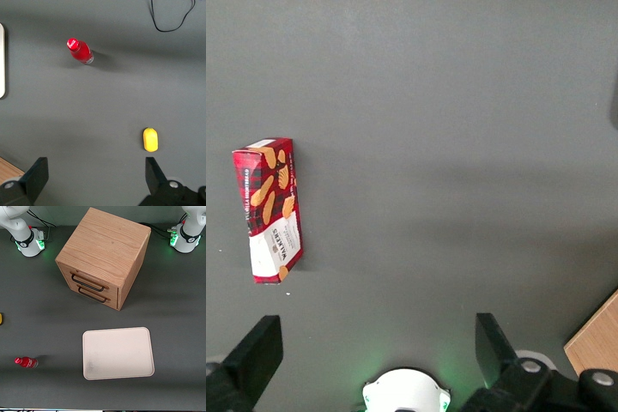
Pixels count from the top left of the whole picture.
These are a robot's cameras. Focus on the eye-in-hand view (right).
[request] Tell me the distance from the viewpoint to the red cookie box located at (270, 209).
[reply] 0.500 m.
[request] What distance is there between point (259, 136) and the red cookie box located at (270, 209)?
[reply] 0.127 m.
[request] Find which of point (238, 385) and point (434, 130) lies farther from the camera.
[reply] Point (434, 130).
